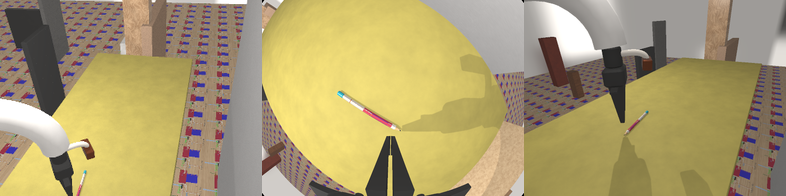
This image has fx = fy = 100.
Q1. What's the distance to the pencil at x=367, y=111 from the camera position (mm)? Format: JSON
A1. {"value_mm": 172}

Q2. Of the spot at x=361, y=38 and the spot at x=360, y=186, which is a longer way from the camera? Format: JSON
A2. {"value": "spot at x=360, y=186"}

Q3. The spot at x=313, y=40 or the spot at x=426, y=172: which one is farther away from the camera? Format: JSON
A3. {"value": "spot at x=426, y=172"}

Q4. distance from camera to the spot at x=353, y=10 (mm)? Format: JSON
A4. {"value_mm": 160}

Q5. How far off is the spot at x=335, y=102 from whoever took this picture (mm)? Format: JSON
A5. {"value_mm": 177}

Q6. What's the camera depth reading for the spot at x=349, y=139 (mm)? Format: JSON
A6. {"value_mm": 184}

Q7. Quick check: how far is the spot at x=360, y=186 from the pencil at x=367, y=111 (mm)? Format: JSON
A7. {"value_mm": 236}

